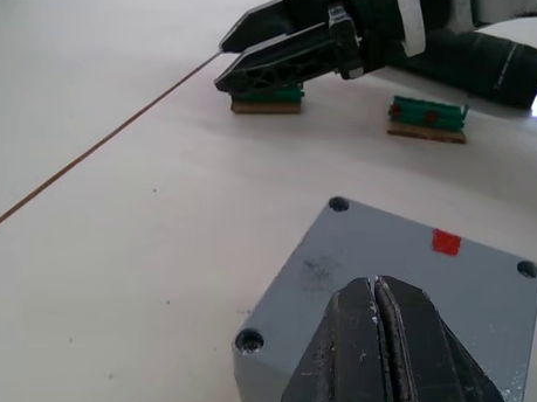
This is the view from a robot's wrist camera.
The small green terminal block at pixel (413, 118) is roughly 0.02m across.
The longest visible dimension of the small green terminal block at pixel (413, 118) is 0.05m.
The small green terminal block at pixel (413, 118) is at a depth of 0.29m.
